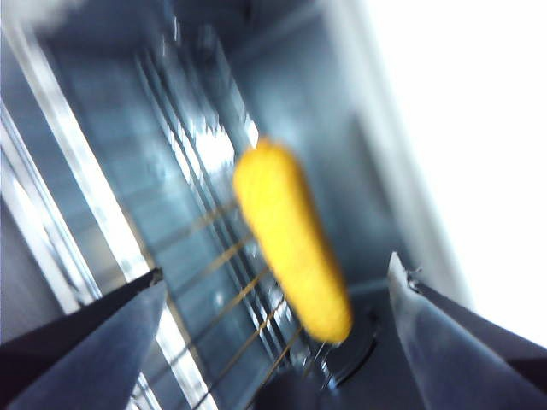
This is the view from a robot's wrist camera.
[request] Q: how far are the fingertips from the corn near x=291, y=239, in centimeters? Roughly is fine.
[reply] 8
